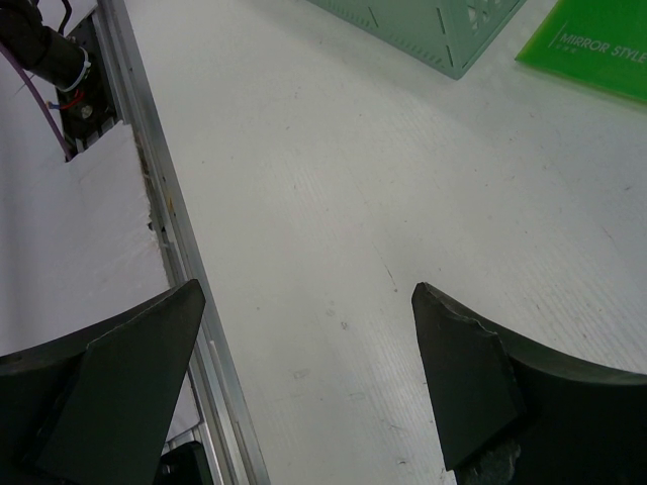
What's the forward offset of the green folder from the fingertips along the tool axis in inches?
Answer:
8 inches
Checking alignment with the green folder: does the arm go left or right?
Answer:
right
